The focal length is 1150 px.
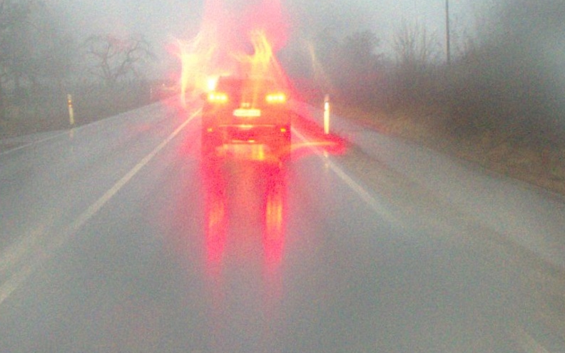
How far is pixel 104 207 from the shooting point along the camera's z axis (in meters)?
14.2

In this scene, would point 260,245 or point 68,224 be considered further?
point 260,245

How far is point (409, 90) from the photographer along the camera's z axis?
4389 centimetres

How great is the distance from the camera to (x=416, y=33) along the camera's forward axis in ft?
146

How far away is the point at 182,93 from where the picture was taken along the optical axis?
21.3m

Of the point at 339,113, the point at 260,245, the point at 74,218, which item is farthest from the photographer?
the point at 339,113

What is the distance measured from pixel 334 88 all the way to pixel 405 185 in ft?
47.0

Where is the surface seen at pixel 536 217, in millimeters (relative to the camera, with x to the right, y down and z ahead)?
(3084, 465, 14162)

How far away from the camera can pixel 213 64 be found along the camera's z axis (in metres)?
21.2

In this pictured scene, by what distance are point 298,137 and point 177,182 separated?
7.76 ft

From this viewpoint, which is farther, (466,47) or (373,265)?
(466,47)

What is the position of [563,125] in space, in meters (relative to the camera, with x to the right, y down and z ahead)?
(6.10, -1.07, 25.15)

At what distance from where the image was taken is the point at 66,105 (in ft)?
137

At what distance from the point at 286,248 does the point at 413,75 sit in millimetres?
23589

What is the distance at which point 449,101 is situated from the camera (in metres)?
35.0

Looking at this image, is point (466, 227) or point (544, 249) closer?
point (544, 249)

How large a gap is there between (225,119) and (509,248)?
34.3 ft

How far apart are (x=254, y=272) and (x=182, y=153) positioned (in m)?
2.46

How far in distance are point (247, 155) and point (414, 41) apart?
934 inches

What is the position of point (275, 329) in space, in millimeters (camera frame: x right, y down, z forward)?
(-43, 899, 7255)

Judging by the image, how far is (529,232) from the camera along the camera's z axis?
1345cm

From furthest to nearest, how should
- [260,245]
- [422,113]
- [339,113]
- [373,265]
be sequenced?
[422,113]
[339,113]
[260,245]
[373,265]

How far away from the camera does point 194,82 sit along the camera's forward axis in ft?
69.7
